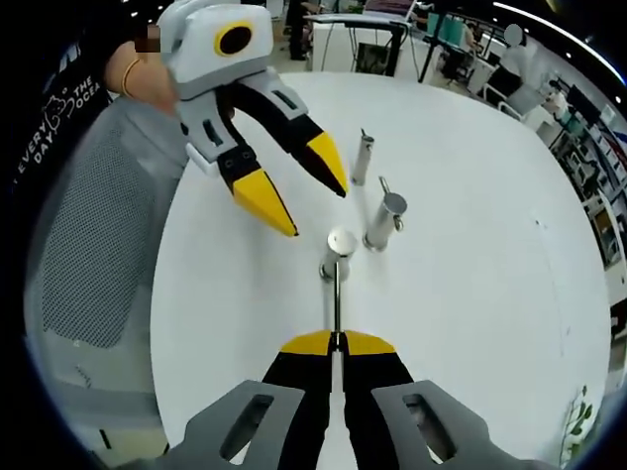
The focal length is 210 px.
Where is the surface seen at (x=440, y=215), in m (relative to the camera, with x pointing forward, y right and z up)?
(0.215, 0.149, 0.023)

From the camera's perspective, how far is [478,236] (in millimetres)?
201

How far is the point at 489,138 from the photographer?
31.6 centimetres

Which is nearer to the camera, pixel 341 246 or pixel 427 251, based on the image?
pixel 341 246

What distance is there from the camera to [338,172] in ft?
0.456

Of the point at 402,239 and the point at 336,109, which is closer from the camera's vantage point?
the point at 402,239

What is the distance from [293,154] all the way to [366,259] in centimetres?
11.5

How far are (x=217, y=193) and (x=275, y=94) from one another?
14.2cm

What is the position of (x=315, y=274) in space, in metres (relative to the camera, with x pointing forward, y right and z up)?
(0.187, 0.002, -0.035)

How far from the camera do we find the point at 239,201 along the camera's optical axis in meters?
0.122

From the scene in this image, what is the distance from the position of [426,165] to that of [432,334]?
8.75 inches

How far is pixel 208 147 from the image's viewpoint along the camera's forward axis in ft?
0.366

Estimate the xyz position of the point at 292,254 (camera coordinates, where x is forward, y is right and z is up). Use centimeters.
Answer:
(19.6, -2.0, -1.8)

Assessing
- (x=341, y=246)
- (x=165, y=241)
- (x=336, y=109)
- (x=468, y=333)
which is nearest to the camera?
(x=341, y=246)

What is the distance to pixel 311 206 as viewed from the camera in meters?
0.221

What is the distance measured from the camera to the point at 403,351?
0.151 meters

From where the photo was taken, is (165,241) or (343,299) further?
(165,241)

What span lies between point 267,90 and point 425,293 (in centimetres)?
22.3

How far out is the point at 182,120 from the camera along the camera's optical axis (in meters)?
0.107

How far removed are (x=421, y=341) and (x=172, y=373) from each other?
0.243 m

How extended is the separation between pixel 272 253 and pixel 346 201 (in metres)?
0.095

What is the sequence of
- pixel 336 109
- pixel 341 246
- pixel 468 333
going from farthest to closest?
1. pixel 336 109
2. pixel 468 333
3. pixel 341 246

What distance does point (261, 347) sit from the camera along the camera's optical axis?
157 mm
